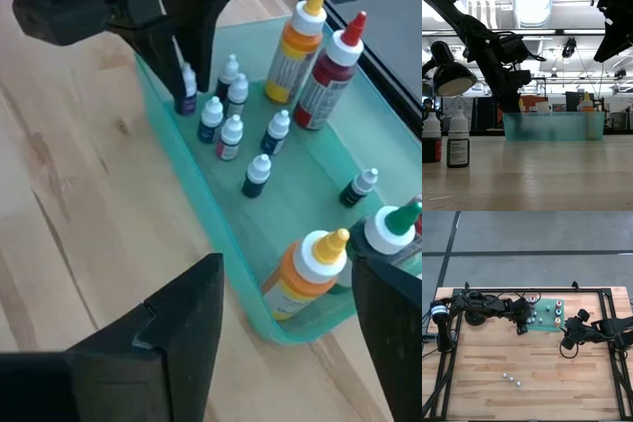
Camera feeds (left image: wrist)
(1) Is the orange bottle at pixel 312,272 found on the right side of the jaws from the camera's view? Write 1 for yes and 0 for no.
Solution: 1
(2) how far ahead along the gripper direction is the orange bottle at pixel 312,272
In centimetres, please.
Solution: approx. 8.1 cm
